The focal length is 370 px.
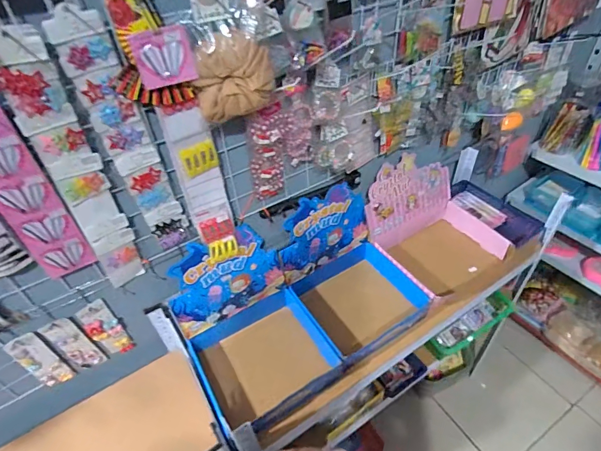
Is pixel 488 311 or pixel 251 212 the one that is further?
pixel 488 311

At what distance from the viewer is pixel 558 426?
1298 millimetres

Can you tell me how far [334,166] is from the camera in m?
0.754

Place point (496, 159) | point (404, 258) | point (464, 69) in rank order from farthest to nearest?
point (496, 159) > point (404, 258) > point (464, 69)

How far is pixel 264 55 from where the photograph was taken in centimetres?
53.5

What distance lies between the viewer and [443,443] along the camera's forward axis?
1258 millimetres

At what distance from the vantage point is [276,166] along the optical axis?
0.723 meters

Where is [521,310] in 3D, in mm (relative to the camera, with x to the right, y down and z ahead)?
(871, 336, 1474)

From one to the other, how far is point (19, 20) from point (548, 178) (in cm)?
150.8

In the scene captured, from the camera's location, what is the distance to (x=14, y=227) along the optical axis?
1.701 feet

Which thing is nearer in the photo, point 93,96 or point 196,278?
point 93,96

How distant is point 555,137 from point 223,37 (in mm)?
1134

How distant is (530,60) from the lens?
0.953 metres

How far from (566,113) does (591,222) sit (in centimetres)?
34.0

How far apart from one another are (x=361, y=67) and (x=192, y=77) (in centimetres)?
32.3

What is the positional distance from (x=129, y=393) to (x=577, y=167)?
1357mm

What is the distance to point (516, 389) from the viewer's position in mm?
1349

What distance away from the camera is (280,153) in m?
0.721

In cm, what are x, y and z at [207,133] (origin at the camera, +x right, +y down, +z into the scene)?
(-14.9, -14.7, 59.7)

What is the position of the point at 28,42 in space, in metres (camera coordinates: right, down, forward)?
(-0.308, -0.207, 0.424)

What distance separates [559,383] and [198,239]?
4.523 ft

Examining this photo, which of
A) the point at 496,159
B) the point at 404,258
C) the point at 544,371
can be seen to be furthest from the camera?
the point at 544,371

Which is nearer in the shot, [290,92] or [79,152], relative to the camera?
[79,152]
